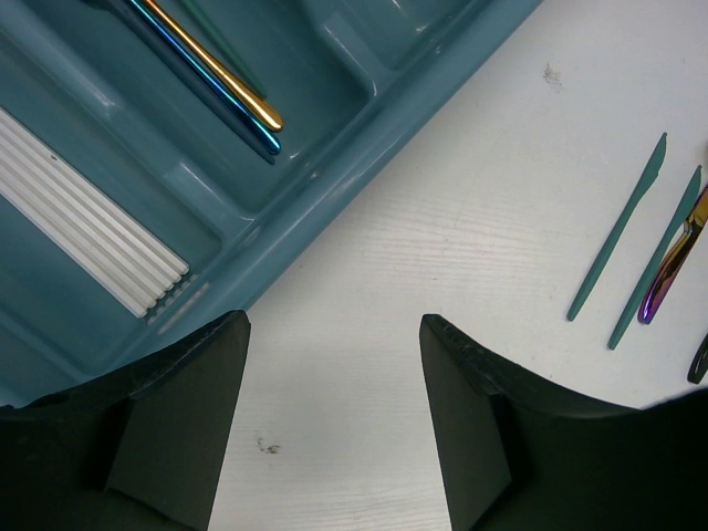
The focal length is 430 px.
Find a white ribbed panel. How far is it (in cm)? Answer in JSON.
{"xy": [89, 216], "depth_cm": 25.1}
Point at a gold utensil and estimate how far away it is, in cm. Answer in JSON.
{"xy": [221, 72], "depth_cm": 26.5}
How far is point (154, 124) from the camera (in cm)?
20.8
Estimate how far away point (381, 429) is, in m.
0.32
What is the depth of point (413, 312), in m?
0.32
